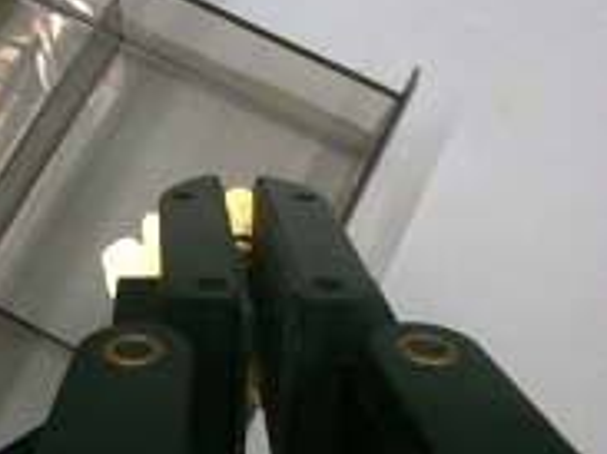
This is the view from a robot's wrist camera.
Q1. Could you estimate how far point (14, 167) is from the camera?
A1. Roughly 16.3cm.

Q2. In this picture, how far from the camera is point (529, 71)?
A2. I'd estimate 19.1cm.

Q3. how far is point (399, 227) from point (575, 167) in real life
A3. My estimate is 4.5cm.

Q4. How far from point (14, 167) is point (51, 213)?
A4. Around 1.5cm, point to point.

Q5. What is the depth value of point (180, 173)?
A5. About 16.8cm.

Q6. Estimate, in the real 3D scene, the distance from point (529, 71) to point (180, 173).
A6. 9.0cm or so.

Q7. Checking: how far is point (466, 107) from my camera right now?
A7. Somewhere near 18.5cm.

